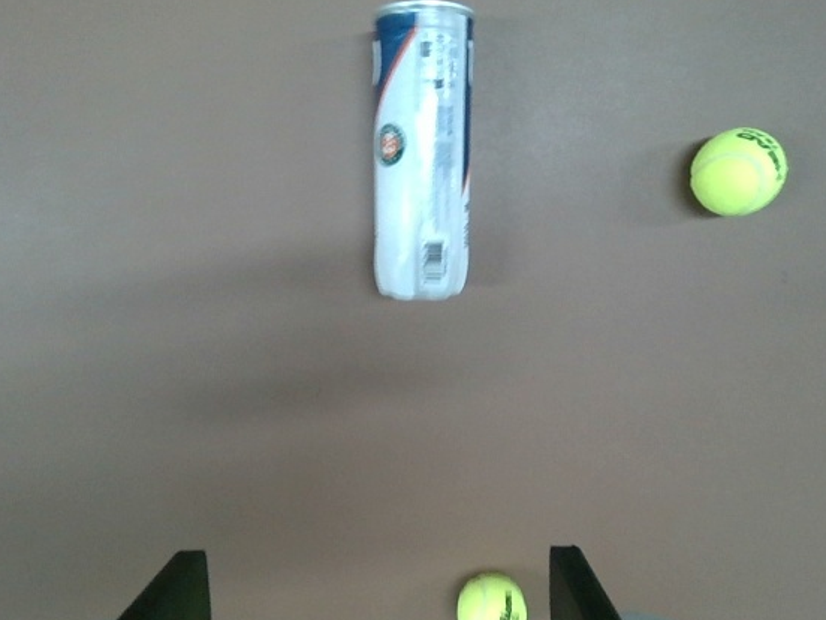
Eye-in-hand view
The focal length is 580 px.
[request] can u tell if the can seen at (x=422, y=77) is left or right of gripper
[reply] right
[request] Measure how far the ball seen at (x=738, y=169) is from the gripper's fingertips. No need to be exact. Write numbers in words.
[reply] sixteen inches
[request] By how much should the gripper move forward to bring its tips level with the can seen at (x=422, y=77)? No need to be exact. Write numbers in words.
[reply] eleven inches
